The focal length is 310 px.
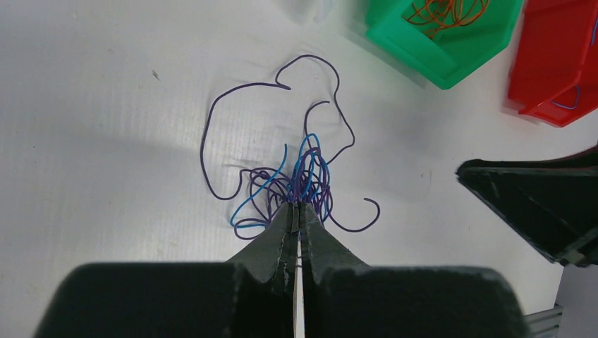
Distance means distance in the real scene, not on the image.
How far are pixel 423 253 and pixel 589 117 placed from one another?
48.7cm

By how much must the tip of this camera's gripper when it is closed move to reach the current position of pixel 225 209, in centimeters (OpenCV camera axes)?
(-6.3, 1.5, 11.3)

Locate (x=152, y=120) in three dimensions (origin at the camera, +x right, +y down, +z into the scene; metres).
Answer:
(-0.110, -0.037, 0.225)

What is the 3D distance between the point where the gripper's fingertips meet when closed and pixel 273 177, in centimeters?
12.9

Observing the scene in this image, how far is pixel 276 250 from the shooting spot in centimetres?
8.5

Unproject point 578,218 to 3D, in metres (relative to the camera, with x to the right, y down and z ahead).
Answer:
(0.186, 0.032, 0.197)

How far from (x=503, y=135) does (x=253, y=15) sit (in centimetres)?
40.5

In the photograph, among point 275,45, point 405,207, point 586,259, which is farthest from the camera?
point 405,207

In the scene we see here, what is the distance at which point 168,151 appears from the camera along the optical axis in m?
0.233

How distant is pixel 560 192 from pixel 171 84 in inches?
11.35

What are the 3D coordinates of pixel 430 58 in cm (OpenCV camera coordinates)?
(12.7, -11.0, 29.1)

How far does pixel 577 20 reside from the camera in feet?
1.176

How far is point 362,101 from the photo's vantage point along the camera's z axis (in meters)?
0.314

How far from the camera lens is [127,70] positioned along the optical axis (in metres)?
0.213

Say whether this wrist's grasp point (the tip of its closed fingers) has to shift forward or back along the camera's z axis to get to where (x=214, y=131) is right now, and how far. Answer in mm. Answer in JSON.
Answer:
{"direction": "forward", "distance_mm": 98}

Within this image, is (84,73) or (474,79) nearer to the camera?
(84,73)

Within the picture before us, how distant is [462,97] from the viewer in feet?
1.275

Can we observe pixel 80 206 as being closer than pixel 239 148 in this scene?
Yes

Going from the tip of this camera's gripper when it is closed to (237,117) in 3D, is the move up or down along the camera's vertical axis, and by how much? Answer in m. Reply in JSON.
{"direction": "up", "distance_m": 0.063}

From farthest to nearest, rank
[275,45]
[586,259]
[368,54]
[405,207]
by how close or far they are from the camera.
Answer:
[405,207]
[368,54]
[275,45]
[586,259]

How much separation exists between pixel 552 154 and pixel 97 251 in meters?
0.680

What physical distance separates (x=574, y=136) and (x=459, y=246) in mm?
357

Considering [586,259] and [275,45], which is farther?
[275,45]

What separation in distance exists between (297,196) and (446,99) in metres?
0.235

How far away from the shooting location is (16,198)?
0.195 metres

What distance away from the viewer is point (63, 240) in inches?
8.30

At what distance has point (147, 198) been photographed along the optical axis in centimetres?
23.2
